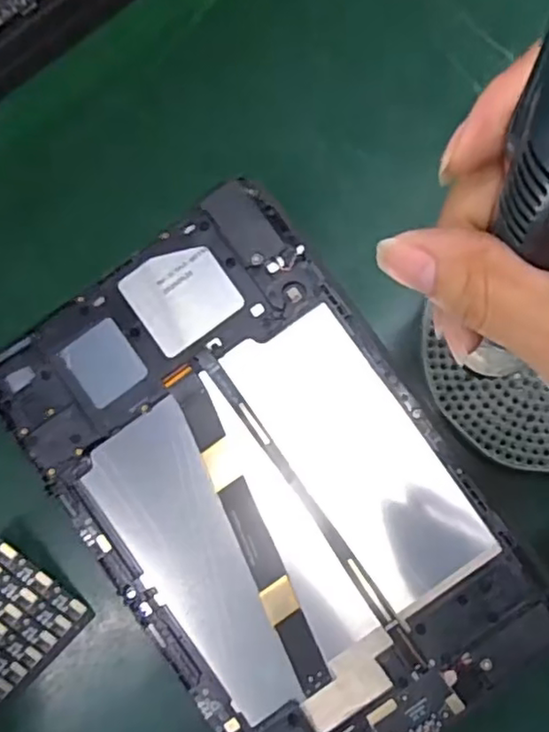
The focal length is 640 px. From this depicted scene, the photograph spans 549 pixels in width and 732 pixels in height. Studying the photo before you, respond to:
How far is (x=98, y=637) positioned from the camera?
0.293m

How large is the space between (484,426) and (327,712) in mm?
144

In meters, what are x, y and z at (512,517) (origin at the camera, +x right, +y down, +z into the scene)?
(0.109, 0.071, 0.270)

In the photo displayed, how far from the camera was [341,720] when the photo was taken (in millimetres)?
245

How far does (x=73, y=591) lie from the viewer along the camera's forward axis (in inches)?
11.74

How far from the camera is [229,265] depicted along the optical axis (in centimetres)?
29.1

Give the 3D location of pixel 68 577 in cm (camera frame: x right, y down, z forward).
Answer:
(-9.6, 10.4, 30.0)

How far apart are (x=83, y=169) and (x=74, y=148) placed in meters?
0.013

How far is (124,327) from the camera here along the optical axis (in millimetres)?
292

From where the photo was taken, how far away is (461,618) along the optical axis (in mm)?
244

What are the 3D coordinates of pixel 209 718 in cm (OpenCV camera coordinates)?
(-2.7, 15.1, 25.1)

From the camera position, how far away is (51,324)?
299 mm

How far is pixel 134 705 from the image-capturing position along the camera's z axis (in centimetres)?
28.4

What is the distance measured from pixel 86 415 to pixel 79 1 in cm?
19.8

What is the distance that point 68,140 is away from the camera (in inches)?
13.40
